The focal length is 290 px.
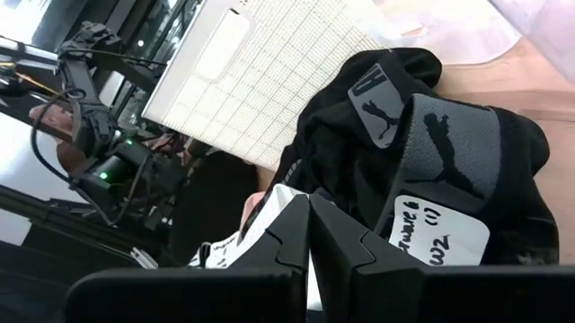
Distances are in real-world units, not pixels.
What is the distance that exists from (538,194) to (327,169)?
0.438 feet

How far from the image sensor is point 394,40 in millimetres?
350

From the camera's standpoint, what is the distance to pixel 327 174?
0.220 meters

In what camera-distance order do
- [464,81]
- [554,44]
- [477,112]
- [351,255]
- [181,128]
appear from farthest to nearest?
1. [181,128]
2. [464,81]
3. [554,44]
4. [477,112]
5. [351,255]

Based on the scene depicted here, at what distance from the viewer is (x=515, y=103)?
20.5cm

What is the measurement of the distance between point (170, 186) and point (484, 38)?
1.550 ft

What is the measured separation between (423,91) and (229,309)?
0.197 m

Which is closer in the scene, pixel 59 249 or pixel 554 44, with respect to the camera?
pixel 554 44

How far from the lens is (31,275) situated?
2736 mm

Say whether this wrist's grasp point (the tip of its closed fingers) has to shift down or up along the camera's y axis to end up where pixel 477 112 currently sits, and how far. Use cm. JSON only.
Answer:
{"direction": "up", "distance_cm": 3.7}

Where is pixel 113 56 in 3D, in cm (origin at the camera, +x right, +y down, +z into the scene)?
(-37.0, -22.8, 62.1)

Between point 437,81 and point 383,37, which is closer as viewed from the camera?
point 437,81

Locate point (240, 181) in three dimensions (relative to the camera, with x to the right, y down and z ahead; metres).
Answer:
(-0.084, 0.036, 0.537)

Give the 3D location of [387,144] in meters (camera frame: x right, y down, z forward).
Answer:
(0.063, -0.011, 0.180)

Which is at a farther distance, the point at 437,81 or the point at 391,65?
the point at 437,81

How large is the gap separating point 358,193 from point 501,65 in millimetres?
166

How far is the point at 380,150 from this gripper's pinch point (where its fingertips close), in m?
0.091

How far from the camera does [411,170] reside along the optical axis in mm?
102

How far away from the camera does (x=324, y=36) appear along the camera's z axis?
1.090 ft

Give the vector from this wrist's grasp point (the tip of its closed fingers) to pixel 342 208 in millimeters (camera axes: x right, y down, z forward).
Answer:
(31, 16, 106)

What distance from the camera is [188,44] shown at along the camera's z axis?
0.320 meters

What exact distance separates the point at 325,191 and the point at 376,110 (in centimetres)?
7.5

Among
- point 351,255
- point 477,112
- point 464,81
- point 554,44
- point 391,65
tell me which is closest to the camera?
point 351,255

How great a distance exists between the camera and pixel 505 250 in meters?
0.104

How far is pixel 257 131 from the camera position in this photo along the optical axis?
40.6cm

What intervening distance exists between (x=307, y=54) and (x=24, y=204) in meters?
0.678

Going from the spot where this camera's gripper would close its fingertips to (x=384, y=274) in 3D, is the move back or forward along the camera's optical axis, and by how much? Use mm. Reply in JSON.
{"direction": "back", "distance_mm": 65}
